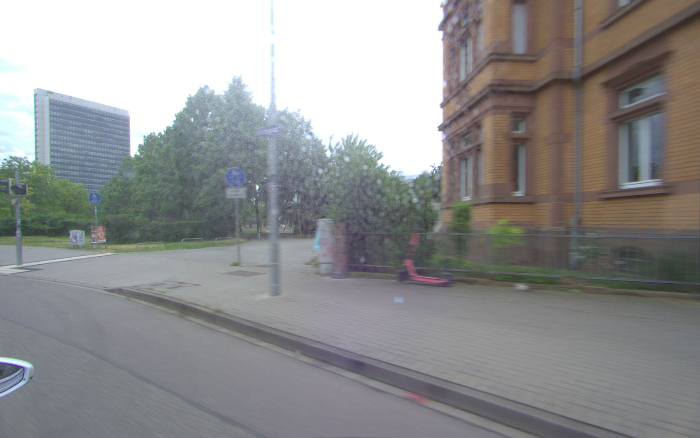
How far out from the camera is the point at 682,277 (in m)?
6.31

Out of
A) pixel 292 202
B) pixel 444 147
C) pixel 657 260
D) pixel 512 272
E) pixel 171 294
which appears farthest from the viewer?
pixel 292 202

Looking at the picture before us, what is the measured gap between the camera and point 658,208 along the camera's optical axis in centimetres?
690

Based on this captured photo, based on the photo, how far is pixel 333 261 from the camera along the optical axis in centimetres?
897

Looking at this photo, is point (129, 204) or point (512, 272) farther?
point (129, 204)

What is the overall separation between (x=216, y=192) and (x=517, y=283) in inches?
924

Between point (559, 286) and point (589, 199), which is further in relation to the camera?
point (589, 199)

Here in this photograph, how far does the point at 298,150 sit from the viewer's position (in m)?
31.4

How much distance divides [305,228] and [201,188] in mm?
12459

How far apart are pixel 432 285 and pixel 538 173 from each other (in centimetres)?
485

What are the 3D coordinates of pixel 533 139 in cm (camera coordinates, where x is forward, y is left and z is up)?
(979, -499, 227)

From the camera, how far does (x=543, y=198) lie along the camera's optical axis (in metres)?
9.45

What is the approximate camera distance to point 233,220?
2885 centimetres

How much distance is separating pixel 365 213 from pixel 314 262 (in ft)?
13.5

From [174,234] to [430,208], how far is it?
76.8 feet

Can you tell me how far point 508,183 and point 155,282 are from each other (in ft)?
30.7

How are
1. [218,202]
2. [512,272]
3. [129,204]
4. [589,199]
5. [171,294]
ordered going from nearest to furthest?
[171,294], [512,272], [589,199], [218,202], [129,204]

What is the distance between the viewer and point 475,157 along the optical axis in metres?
11.0

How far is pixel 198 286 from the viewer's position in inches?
314

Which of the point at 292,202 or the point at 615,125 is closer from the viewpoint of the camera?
the point at 615,125

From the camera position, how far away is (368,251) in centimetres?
876

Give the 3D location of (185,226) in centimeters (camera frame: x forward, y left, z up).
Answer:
(2651, 1224, -7)

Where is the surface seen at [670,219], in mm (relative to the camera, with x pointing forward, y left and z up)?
(6676, -5963, 118)
